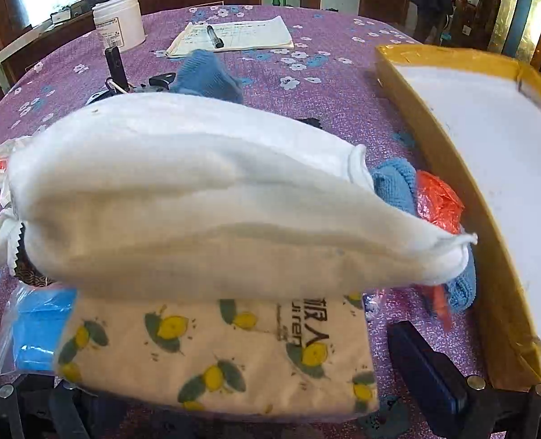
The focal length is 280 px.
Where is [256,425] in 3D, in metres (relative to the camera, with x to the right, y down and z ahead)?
(-0.006, 0.078, 0.084)

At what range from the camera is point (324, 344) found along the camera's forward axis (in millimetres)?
63

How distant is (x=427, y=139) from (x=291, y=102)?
11.5 centimetres

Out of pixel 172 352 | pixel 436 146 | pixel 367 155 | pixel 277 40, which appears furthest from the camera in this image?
pixel 277 40

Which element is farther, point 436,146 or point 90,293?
point 436,146

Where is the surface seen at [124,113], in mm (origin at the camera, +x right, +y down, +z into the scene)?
(-41, -31, 66)

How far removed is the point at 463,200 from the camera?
0.125 metres

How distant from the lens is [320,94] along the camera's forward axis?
9.13 inches

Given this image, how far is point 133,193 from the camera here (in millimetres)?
62

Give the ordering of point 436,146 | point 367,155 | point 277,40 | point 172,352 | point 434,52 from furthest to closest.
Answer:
1. point 277,40
2. point 434,52
3. point 367,155
4. point 436,146
5. point 172,352

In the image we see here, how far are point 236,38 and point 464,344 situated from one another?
1.442 ft

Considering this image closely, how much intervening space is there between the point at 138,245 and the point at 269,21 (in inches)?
20.21

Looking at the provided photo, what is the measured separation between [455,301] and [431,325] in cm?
2.1

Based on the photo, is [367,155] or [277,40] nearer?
[367,155]

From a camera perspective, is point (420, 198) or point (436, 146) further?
point (436, 146)

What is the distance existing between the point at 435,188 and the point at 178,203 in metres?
0.098

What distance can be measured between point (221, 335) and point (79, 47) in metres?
0.663

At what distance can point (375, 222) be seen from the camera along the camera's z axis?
68mm

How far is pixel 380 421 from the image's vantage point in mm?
82

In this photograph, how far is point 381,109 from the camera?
22.1 cm

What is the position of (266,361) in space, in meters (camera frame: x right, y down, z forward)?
(-0.001, 0.034, 0.060)

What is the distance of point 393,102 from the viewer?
0.744 ft

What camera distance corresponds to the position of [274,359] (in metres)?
0.061
